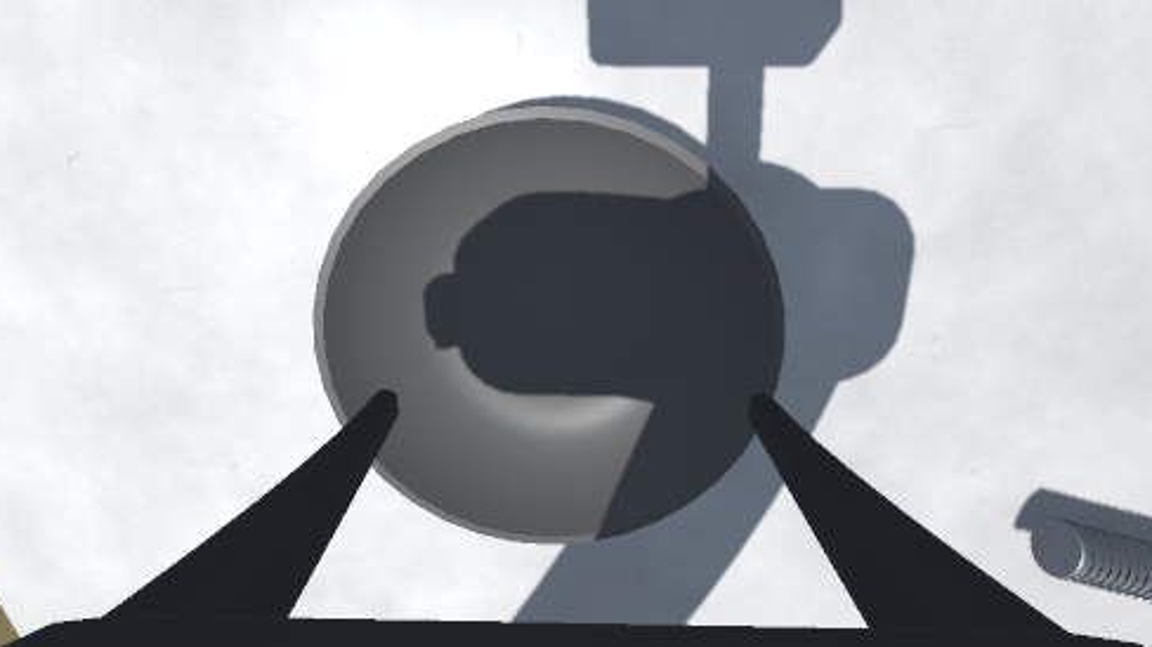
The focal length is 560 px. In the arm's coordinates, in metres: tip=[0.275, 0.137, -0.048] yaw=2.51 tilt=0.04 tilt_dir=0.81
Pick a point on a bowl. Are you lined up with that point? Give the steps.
Bowl: at (551, 324)
Spot straight below the gripper: (571, 343)
Gap right in the image ≈ -0.008 m
Gap up in the image ≈ 0.007 m
Image right, in the arm's axes = (cos(yaw), sin(yaw)) = (cos(2.51), sin(2.51)) = (-0.807, 0.590)
Image up, in the arm's axes = (-sin(yaw), cos(yaw)) = (-0.590, -0.807)
Move = gap right × image right + gap up × image up = -0.008 × (-0.807, 0.590) + 0.007 × (-0.590, -0.807) = (0.002, -0.010) m
Target = tip + move = (0.275, 0.137) + (0.002, -0.010) = (0.277, 0.127) m
Distance to move = √(0.002² + (-0.010)²) = 0.010 m
Lined up (within 0.02 m)? 0.010 < 0.02, so yes
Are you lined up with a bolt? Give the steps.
Bolt: at (1124, 565)
Spot straight below the gripper: (571, 343)
Gap right in the image ≈ 0.182 m
Gap up in the image ≈ -0.068 m
Image right, in the arm's axes = (cos(yaw), sin(yaw)) = (cos(2.51), sin(2.51)) = (-0.807, 0.590)
Image up, in the arm's axes = (-sin(yaw), cos(yaw)) = (-0.590, -0.807)
Move = gap right × image right + gap up × image up = 0.182 × (-0.807, 0.590) + (-0.068) × (-0.590, -0.807) = (-0.107, 0.162) m
Target = tip + move = (0.275, 0.137) + (-0.107, 0.162) = (0.168, 0.299) m
Distance to move = √((-0.107)² + 0.162²) = 0.194 m
Lined up (within 0.02 m)? 0.194 ≥ 0.02, so no
